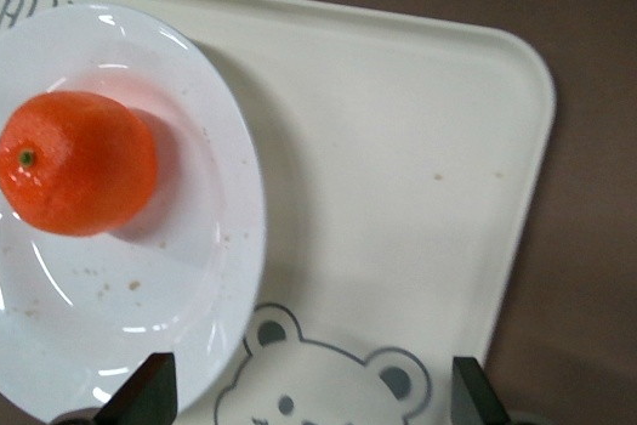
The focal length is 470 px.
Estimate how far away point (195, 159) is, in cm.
26.1
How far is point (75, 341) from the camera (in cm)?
29.2
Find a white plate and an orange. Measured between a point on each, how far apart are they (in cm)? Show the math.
White plate: at (61, 315), depth ≈ 29.6 cm
Orange: at (74, 158), depth ≈ 21.2 cm
Difference across the image ≈ 10.9 cm
Depth difference = 29.6 − 21.2 = 8.4 cm
Straight-line distance = √(difference across the image² + depth difference²) = √(10.9² + 8.4²) = 13.8 cm
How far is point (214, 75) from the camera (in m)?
0.232
